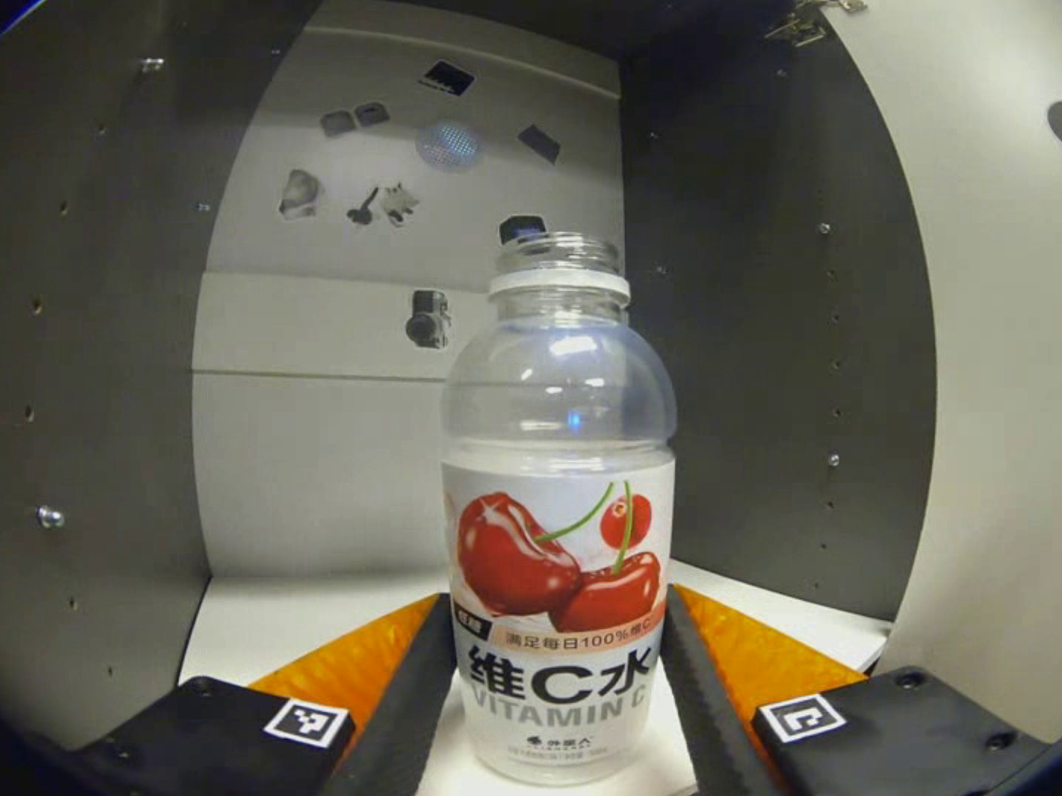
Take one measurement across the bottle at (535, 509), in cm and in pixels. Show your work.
Real size ≈ 5.6 cm
Endpoints: (445, 509), (672, 509)
Size in pixels = 672 - 445 = 227 px
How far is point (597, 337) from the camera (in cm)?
11.5
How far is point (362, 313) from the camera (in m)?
0.316
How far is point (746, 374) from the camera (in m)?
0.308
